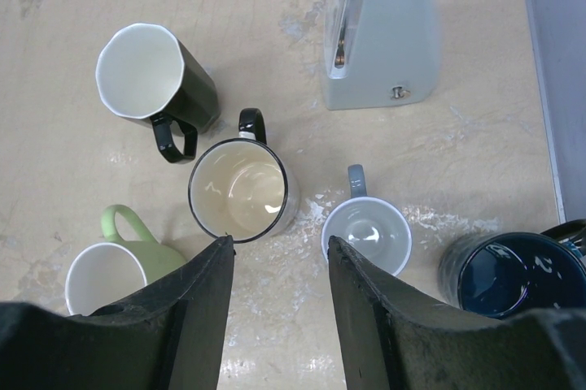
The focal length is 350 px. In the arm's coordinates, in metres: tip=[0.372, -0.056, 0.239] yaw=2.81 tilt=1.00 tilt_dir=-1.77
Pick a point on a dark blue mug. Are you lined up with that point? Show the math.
Dark blue mug: at (509, 272)
Going straight down, the gripper lands at: (325, 261)
Error right in the picture ≈ 0.172 m
Error up in the picture ≈ -0.011 m
Picture right, in the arm's axes = (cos(yaw), sin(yaw)) = (cos(2.81), sin(2.81)) = (-0.946, 0.326)
Picture up, in the arm's axes = (-sin(yaw), cos(yaw)) = (-0.326, -0.946)
Move = error right × picture right + error up × picture up = 0.172 × (-0.946, 0.326) + (-0.011) × (-0.326, -0.946) = (-0.159, 0.066) m
New position = tip + move = (0.372, -0.056) + (-0.159, 0.066) = (0.213, 0.010) m
Length of the move = √((-0.159)² + 0.066²) = 0.172 m
Lined up (within 0.02 m)? 0.172 ≥ 0.02, so no
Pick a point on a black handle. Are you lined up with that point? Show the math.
Black handle: at (581, 231)
Going straight down, the gripper lands at: (325, 261)
Error right in the picture ≈ 0.194 m
Error up in the picture ≈ 0.020 m
Picture right, in the arm's axes = (cos(yaw), sin(yaw)) = (cos(2.81), sin(2.81)) = (-0.946, 0.326)
Picture up, in the arm's axes = (-sin(yaw), cos(yaw)) = (-0.326, -0.946)
Move = error right × picture right + error up × picture up = 0.194 × (-0.946, 0.326) + 0.020 × (-0.326, -0.946) = (-0.190, 0.044) m
New position = tip + move = (0.372, -0.056) + (-0.190, 0.044) = (0.182, -0.012) m
Length of the move = √((-0.190)² + 0.044²) = 0.195 m
Lined up (within 0.02 m)? 0.195 ≥ 0.02, so no
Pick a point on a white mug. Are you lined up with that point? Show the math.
White mug: at (243, 192)
Going straight down, the gripper lands at: (325, 261)
Error right in the picture ≈ -0.086 m
Error up in the picture ≈ 0.074 m
Picture right, in the arm's axes = (cos(yaw), sin(yaw)) = (cos(2.81), sin(2.81)) = (-0.946, 0.326)
Picture up, in the arm's axes = (-sin(yaw), cos(yaw)) = (-0.326, -0.946)
Move = error right × picture right + error up × picture up = -0.086 × (-0.946, 0.326) + 0.074 × (-0.326, -0.946) = (0.057, -0.098) m
New position = tip + move = (0.372, -0.056) + (0.057, -0.098) = (0.429, -0.154) m
Length of the move = √(0.057² + (-0.098)²) = 0.113 m
Lined up (within 0.02 m)? 0.113 ≥ 0.02, so no
